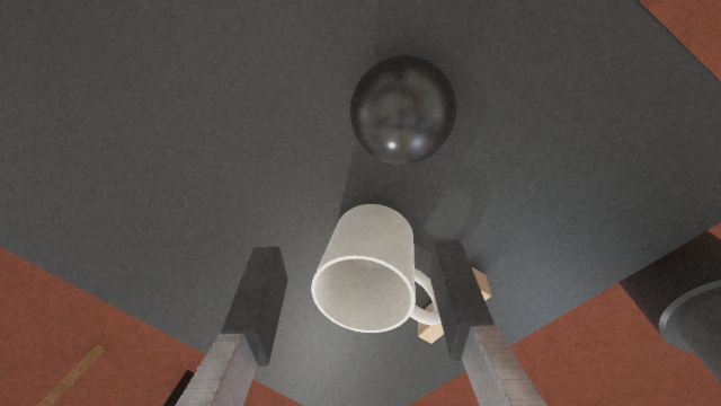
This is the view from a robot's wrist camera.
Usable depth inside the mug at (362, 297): 71 mm
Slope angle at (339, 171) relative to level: 0 degrees
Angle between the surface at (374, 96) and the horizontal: 39 degrees
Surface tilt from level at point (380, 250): 89 degrees
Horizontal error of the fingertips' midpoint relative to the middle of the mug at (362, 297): 90 mm
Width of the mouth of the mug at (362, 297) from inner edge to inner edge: 71 mm
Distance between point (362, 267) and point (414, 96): 185 mm
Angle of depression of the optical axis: 59 degrees
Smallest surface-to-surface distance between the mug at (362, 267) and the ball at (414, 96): 55 mm
